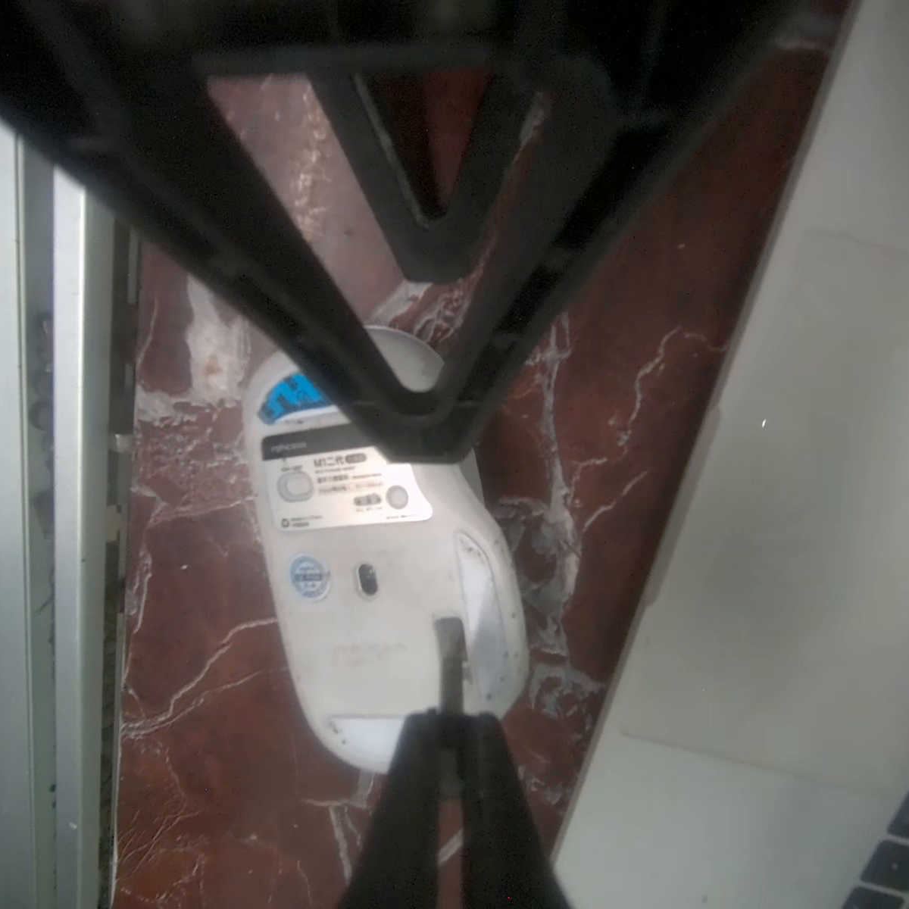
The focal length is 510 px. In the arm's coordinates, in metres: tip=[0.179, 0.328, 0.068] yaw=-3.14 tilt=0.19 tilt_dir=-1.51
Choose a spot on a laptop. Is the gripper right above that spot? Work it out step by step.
Laptop: pixel (891, 721)
Spot straight below the gripper: (451, 650)
Offset right in the image: about 0.128 m
Offset up in the image: about -0.036 m
Image right, in the arm's axes = (cos(yaw), sin(yaw)) = (cos(-3.14), sin(-3.14)) = (-1.000, -0.002)
Image up, in the arm's axes = (-sin(yaw), cos(yaw)) = (0.002, -1.000)
Move = offset right * image right + offset up * image up = 0.128 * (-1.000, -0.002) + (-0.036) * (0.002, -1.000) = (-0.128, 0.036) m
New position = tip + move = (0.179, 0.328) + (-0.128, 0.036) = (0.051, 0.364) m
Length of the move = sqrt((-0.128)^2 + 0.036^2) = 0.133 m
Lined up (within 0.02 m)? 0.133 >= 0.02, so no
